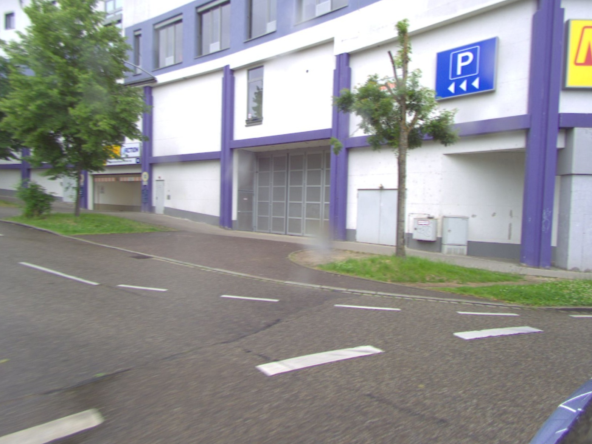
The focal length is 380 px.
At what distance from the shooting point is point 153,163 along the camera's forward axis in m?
24.0

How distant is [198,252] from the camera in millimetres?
10903

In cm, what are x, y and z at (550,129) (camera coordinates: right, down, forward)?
(736, -259, 1142)

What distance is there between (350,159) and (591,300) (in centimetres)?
1006

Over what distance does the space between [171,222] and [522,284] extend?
16.6m

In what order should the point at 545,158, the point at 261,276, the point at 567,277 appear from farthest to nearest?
the point at 545,158
the point at 567,277
the point at 261,276

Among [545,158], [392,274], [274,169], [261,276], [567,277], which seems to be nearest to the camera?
[261,276]

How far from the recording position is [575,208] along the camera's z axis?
454 inches

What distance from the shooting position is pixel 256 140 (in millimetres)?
18798

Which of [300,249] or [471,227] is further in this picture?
[471,227]

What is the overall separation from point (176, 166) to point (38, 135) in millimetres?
8129

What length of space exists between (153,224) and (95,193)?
1309 centimetres

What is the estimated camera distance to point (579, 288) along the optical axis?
319 inches

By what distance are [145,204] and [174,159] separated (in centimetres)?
385

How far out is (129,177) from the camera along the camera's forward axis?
997 inches

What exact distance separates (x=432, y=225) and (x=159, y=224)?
1303cm

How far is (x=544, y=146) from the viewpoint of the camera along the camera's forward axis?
1149 cm

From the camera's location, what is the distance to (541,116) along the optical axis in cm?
1137

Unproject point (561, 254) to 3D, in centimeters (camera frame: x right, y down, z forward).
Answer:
(802, 96, 1198)

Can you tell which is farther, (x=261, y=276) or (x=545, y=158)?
(x=545, y=158)

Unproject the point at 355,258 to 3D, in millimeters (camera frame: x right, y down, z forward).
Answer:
(1588, 956, 10280)

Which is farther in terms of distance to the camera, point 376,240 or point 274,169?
point 274,169

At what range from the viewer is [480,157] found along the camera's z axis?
13.5 meters
